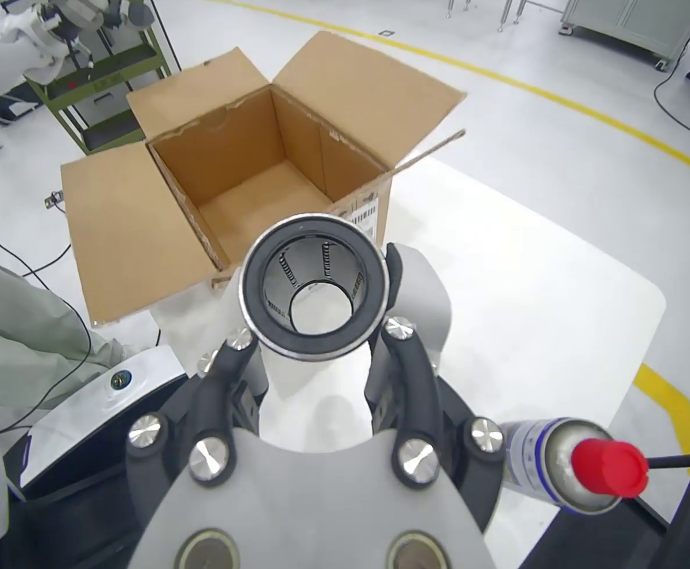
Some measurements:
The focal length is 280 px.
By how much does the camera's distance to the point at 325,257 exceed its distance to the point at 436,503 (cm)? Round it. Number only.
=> 6
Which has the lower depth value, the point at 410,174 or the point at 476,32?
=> point at 410,174
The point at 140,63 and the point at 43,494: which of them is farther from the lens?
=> point at 140,63
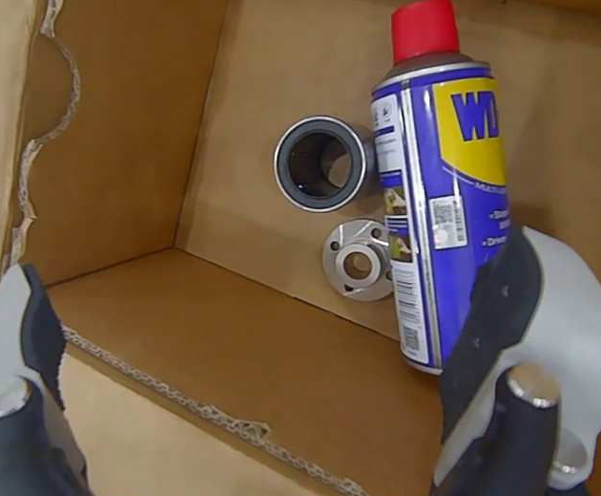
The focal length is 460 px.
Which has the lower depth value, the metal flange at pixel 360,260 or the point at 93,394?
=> point at 93,394
